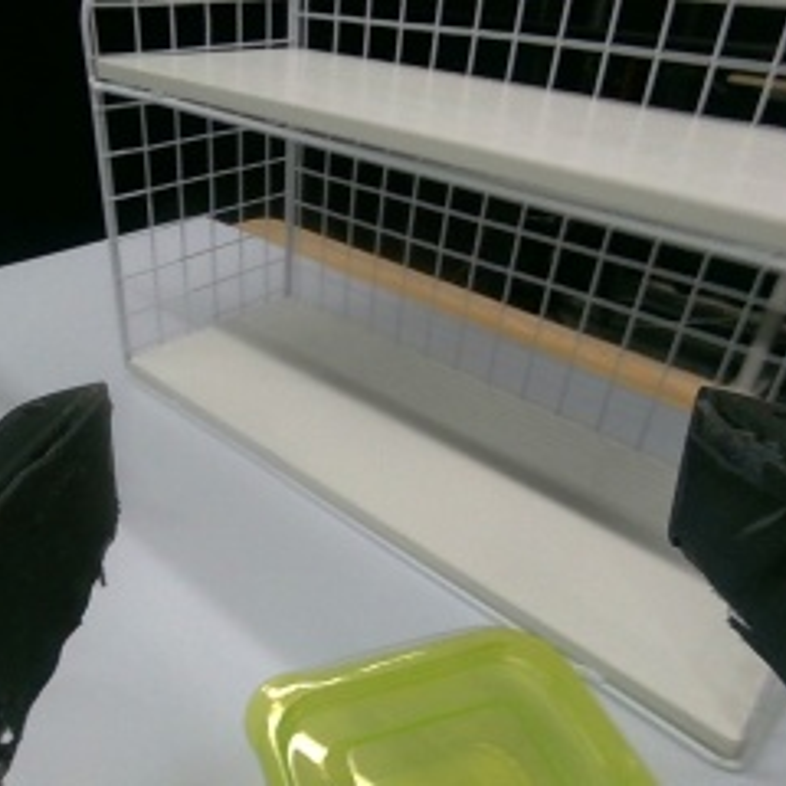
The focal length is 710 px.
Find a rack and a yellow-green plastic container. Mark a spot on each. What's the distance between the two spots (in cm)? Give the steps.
Rack: at (715, 191), depth ≈ 21.7 cm
Yellow-green plastic container: at (460, 712), depth ≈ 23.2 cm
Difference in the image plane ≈ 18.3 cm
Depth difference = 23.2 − 21.7 = 1.5 cm
Straight-line distance = √(difference in the image plane² + depth difference²) = √(18.3² + 1.5²) = 18.4 cm
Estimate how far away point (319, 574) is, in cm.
34.5
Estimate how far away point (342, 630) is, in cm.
31.8
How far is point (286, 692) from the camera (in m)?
0.23
